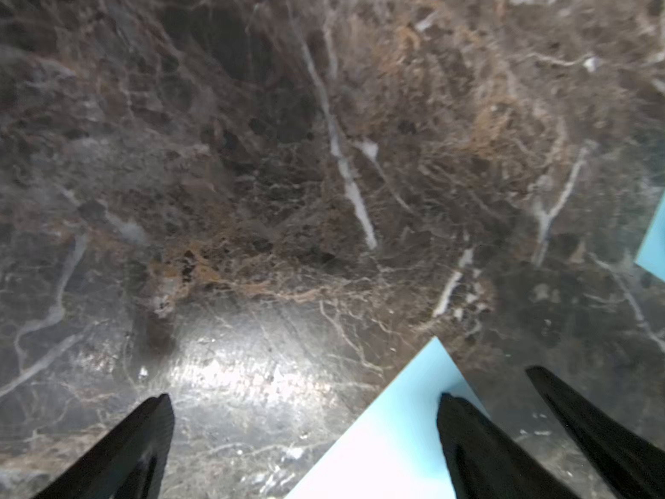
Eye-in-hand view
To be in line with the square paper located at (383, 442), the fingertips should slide 0.04 metres right.
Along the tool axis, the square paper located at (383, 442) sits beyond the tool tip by 0.03 metres.
